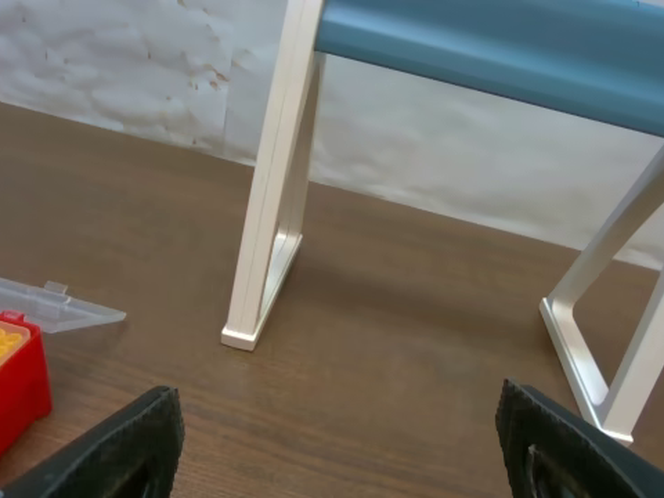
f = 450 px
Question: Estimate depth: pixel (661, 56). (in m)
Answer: About 0.262 m from the camera.

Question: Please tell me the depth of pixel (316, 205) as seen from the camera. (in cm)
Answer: It's 57.1 cm away.

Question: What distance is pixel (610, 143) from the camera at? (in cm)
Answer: It's about 55.0 cm away.

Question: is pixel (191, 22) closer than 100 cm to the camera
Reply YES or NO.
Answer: YES

